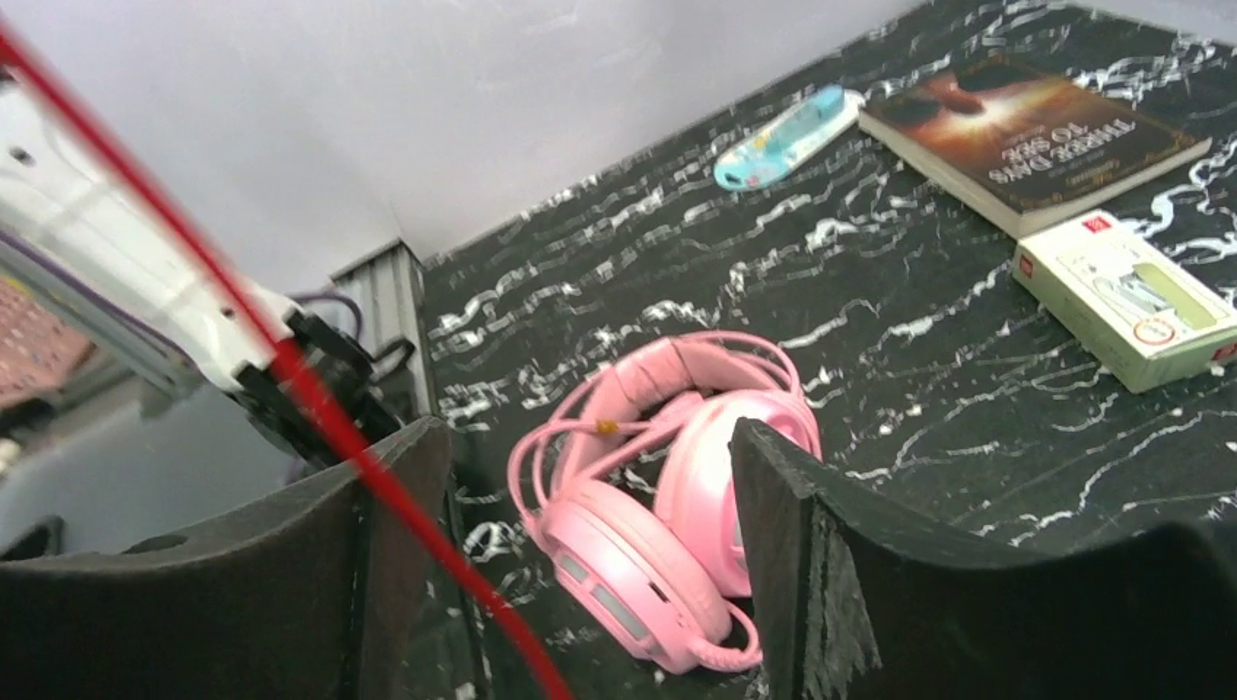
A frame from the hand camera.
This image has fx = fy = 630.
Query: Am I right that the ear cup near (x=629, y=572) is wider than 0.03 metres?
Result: Yes
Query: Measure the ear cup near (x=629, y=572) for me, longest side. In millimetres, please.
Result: 95 millimetres
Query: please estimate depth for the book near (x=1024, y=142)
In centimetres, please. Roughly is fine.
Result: 49 centimetres
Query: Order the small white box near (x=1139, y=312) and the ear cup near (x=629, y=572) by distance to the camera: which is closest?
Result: The ear cup
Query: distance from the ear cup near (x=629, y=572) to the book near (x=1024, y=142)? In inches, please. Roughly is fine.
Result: 18 inches
